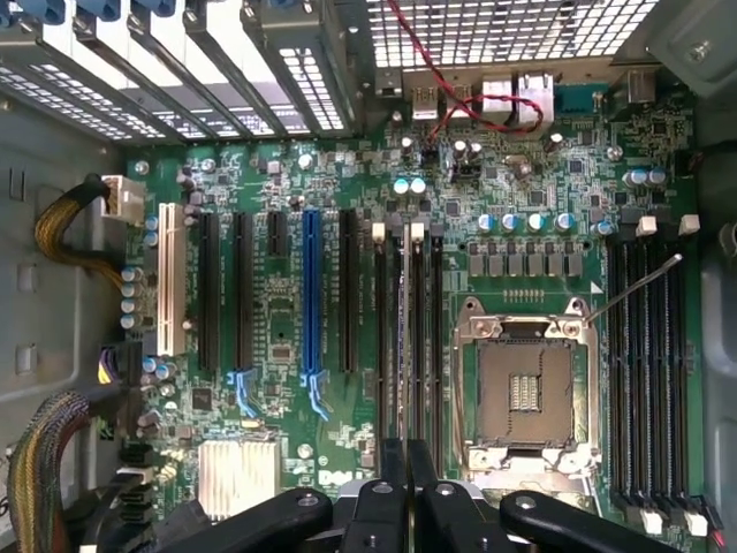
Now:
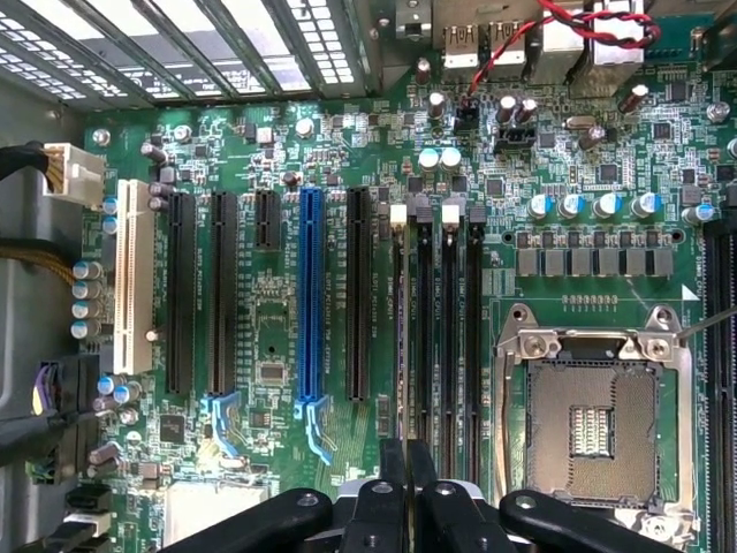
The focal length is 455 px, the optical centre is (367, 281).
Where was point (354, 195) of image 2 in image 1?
[344, 215]
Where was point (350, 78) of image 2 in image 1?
[340, 125]
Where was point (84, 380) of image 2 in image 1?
[133, 361]
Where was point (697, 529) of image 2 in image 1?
[599, 461]
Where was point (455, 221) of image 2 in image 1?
[421, 235]
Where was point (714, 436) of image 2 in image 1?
[612, 393]
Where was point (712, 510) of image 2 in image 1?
[611, 448]
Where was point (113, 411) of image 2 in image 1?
[154, 386]
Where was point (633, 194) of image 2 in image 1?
[555, 213]
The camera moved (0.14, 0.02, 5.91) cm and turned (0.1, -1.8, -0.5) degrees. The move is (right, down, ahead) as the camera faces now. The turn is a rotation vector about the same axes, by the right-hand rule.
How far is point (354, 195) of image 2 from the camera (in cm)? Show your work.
Same point in image 1: (344, 215)
Lens distortion: small
With the camera's turn undone = (344, 215) rotated by (-0.1, 1.8, 0.5) degrees = (359, 216)
Parallax in y = 216 − 195 = 21 px
Pixels from centre = 216 − 281 = -65 px
Depth = (focal length × move down − pixels from centre × move ahead) ÷ parallax = (455 × 0.02 − (-65) × 5.91) ÷ 21 = (9.1 − (-384.15)) ÷ 21 = 393.25 ÷ 21 = 18.7 cm
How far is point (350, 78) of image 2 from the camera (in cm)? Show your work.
Same point in image 1: (340, 125)
Lens distortion: small
With the camera's turn undone = (340, 125) rotated by (-0.1, 1.8, 0.5) degrees = (356, 126)
Parallax in y = 126 − 78 = 48 px
Pixels from centre = 126 − 281 = -155 px
Depth = (focal length × move down − pixels from centre × move ahead) ÷ parallax = (455 × 0.02 − (-155) × 5.91) ÷ 48 = (9.1 − (-916.05)) ÷ 48 = 925.15 ÷ 48 = 19.3 cm
